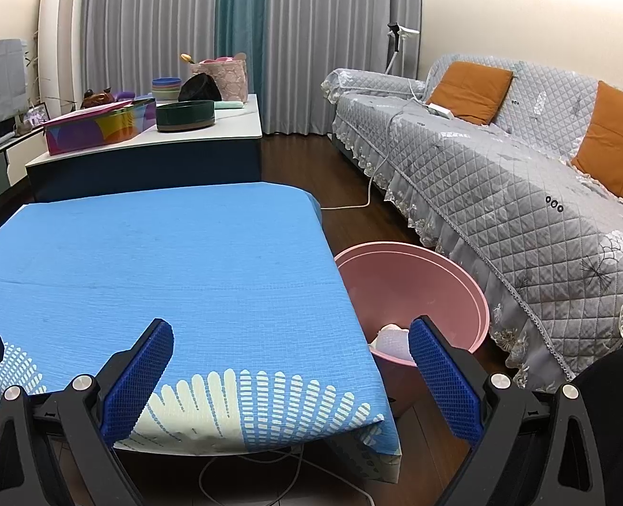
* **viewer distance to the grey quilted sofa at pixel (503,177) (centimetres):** 53.8
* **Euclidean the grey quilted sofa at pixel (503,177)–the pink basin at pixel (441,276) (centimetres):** 30.6
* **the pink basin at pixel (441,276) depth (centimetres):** 46.0
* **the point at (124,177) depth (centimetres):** 49.6
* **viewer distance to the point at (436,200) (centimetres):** 80.7
